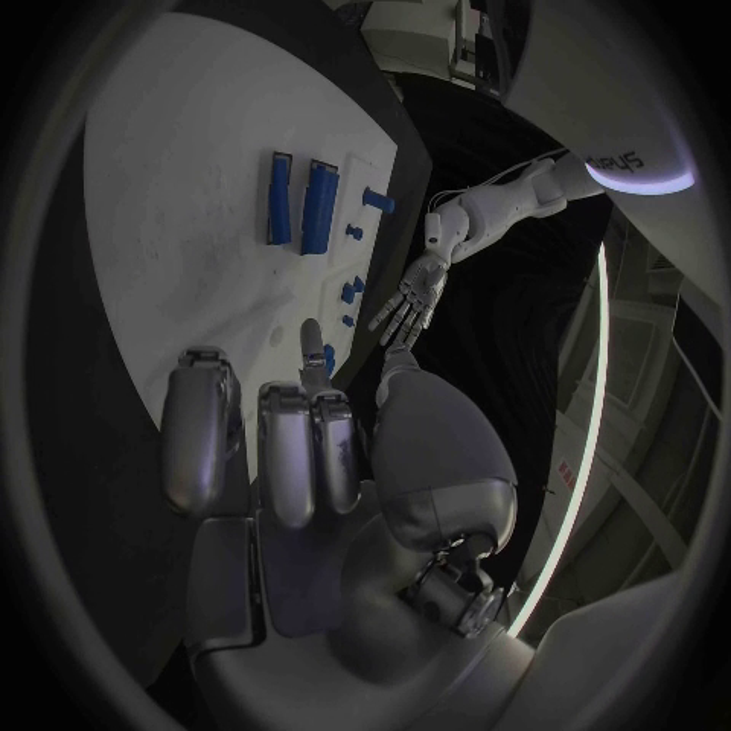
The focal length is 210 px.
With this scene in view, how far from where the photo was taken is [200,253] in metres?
0.106

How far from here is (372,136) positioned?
21.1 centimetres

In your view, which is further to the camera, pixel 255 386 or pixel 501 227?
pixel 501 227

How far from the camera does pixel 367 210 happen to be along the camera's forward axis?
28.4 centimetres

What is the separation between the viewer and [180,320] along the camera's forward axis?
108 mm

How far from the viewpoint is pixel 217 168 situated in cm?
8.8

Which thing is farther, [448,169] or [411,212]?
[448,169]

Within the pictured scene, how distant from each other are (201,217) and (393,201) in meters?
0.231

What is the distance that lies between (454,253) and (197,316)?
1.565 feet

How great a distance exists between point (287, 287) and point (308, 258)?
3.7 cm

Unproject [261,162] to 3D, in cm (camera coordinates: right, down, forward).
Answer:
(-7.3, -12.0, 11.4)

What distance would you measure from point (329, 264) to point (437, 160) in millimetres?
1247

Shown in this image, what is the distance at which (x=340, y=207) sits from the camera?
22.0 centimetres

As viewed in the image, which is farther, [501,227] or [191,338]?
[501,227]

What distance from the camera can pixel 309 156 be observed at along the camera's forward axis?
14.9cm

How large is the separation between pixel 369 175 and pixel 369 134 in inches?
1.86

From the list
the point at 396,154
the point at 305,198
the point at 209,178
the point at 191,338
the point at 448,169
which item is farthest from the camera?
the point at 448,169

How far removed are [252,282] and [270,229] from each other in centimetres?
4.2

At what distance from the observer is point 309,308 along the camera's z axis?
0.845ft

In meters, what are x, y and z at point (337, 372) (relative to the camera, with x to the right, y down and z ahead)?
(-0.052, 0.014, 0.479)

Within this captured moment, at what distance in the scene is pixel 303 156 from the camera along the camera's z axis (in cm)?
14.3

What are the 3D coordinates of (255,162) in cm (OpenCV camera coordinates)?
(-7.6, -11.7, 10.9)

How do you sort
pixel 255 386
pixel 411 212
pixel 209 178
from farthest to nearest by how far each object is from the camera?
1. pixel 411 212
2. pixel 255 386
3. pixel 209 178
